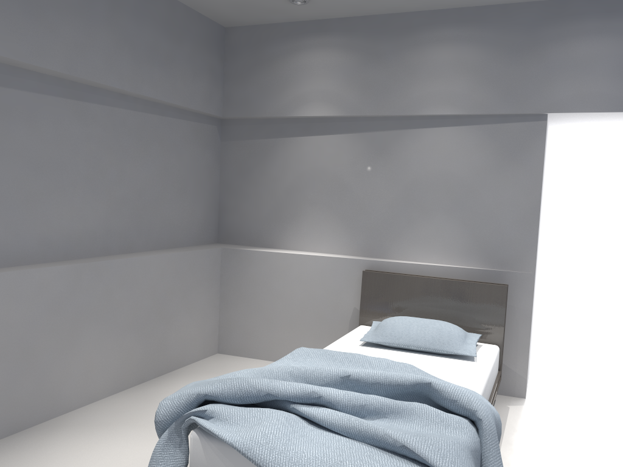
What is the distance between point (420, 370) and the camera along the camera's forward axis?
288 cm

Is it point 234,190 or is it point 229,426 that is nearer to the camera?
point 229,426

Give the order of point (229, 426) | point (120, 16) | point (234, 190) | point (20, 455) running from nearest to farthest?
1. point (229, 426)
2. point (20, 455)
3. point (120, 16)
4. point (234, 190)

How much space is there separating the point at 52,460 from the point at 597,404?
3473mm

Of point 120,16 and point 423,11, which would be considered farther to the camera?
point 423,11

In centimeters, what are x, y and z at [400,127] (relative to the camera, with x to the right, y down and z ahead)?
(67, -81, 411)

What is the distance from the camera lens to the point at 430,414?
2.23 meters

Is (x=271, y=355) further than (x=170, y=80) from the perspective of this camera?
Yes

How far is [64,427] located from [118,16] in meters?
2.51

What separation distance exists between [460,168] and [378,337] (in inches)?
55.4

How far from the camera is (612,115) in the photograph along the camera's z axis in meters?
3.65

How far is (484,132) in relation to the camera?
3.86 m

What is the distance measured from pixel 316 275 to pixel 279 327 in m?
0.54

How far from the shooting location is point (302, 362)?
293 centimetres

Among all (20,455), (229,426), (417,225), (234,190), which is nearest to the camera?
(229,426)

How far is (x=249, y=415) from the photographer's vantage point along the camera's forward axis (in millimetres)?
2111

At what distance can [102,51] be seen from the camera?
3.32 metres

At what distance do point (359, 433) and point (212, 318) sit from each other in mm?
2609

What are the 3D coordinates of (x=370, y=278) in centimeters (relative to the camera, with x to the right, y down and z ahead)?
(44, 34, 403)

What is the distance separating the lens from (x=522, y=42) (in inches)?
145

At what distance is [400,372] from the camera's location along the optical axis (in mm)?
2836

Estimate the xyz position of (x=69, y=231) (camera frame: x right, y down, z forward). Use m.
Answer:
(-1.50, -0.01, 3.35)

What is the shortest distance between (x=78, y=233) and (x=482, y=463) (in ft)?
8.72
